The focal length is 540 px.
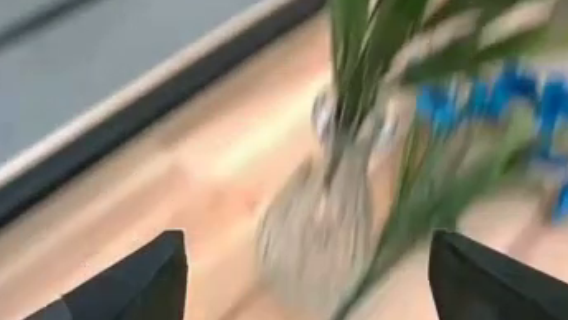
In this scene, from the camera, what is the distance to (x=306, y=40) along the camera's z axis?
44.2 centimetres

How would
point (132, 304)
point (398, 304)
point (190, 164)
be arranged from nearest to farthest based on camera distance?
1. point (132, 304)
2. point (398, 304)
3. point (190, 164)

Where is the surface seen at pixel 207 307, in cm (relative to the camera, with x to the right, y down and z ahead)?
(-4.6, 8.7, 31.4)

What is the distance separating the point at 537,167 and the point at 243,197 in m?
0.204

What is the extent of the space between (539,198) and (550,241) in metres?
0.032

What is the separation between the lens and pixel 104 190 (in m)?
0.352

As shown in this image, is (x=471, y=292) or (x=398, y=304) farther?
(x=398, y=304)

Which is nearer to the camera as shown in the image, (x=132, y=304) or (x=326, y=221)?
(x=132, y=304)

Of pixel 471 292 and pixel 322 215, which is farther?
pixel 322 215

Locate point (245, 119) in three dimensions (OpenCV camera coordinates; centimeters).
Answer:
(-2.9, -3.0, 39.3)

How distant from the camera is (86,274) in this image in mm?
319

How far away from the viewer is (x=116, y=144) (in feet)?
1.207

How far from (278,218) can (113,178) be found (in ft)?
0.377

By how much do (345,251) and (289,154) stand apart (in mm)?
81

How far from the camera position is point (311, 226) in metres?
0.348

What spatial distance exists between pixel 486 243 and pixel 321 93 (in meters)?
0.158

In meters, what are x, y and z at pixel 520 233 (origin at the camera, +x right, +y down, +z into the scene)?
(0.156, 0.049, 0.358)

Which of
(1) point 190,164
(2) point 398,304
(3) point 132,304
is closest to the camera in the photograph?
(3) point 132,304

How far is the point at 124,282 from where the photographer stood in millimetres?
79

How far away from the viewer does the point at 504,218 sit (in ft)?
1.193

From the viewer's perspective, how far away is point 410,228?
34.5 centimetres

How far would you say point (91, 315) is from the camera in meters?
0.068

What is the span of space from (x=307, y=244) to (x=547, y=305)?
26.4cm
